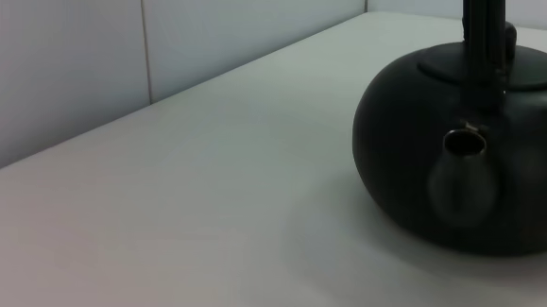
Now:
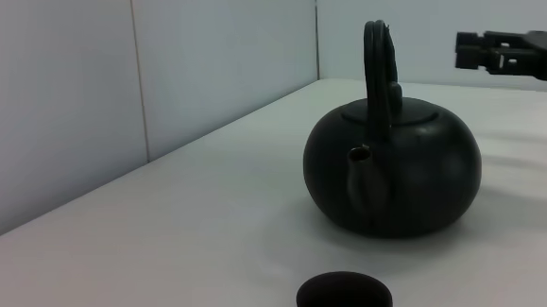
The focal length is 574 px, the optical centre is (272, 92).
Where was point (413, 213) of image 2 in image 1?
[525, 226]
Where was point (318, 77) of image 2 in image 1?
[366, 10]
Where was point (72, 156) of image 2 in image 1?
[45, 94]
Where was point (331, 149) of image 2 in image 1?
[401, 119]
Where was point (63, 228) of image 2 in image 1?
[23, 193]
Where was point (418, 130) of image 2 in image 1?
[543, 101]
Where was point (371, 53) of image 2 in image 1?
out of view
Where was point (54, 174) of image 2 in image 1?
[20, 117]
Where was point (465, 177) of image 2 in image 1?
out of view
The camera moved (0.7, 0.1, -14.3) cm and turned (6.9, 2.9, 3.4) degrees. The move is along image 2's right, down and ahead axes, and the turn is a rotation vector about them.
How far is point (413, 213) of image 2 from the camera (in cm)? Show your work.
Same point in image 1: (525, 226)
Lens distortion: small
With the camera's turn undone = (525, 226) rotated by (-6.9, -2.9, -3.4) degrees = (509, 283)
Parallax in x = 509 - 413 = 96 px
Pixels from centre = 509 - 272 = 237 px
Depth = (focal length × move right - pixels from centre × move ahead) / parallax = (574 × 0.7 - 237 × (-14.3)) / 96 = (401.8 - (-3389.1)) / 96 = 3790.9 / 96 = 39.5 cm
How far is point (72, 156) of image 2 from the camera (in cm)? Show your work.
Same point in image 1: (45, 94)
Lens distortion: small
With the camera's turn undone = (45, 94) rotated by (-6.9, -2.9, -3.4) degrees = (11, 179)
Parallax in x = 11 - 72 = -61 px
Pixels from centre = 11 - 272 = -261 px
Depth = (focal length × move right - pixels from centre × move ahead) / parallax = (574 × 0.7 - (-261) × (-14.3)) / (-61) = (401.8 - 3732.3) / (-61) = -3330.5 / (-61) = 54.6 cm
